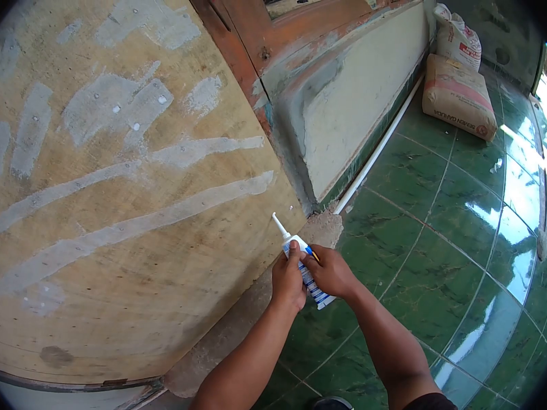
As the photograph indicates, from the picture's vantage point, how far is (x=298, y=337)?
52.5 cm

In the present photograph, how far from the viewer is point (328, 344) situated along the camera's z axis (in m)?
0.498

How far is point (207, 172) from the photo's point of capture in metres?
0.280

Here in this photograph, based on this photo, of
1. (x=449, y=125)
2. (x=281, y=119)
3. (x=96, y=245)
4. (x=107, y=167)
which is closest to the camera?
(x=107, y=167)

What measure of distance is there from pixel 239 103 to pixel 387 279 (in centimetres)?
58.7

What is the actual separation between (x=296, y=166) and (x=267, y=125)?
148mm

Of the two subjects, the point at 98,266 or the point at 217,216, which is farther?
the point at 217,216

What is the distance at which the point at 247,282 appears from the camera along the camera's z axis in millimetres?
579

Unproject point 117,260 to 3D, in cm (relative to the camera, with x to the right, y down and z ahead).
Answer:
(-21.3, 7.5, 22.4)

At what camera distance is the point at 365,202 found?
64.5 centimetres

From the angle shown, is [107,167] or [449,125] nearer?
[107,167]

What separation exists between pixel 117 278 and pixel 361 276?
23.71 inches

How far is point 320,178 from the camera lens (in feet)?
1.731

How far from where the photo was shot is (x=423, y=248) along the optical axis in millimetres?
518

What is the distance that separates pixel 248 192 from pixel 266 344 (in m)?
0.272

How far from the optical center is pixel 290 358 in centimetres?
49.6

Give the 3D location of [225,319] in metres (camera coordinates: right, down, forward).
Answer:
(-0.148, 0.362, 0.582)

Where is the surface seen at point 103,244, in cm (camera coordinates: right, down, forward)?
(-21.2, 4.8, 19.7)

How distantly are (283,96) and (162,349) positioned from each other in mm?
673

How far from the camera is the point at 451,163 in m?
0.581

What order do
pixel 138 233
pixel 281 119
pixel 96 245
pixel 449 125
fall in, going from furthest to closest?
pixel 449 125 → pixel 281 119 → pixel 138 233 → pixel 96 245

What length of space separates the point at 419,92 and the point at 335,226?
0.835m
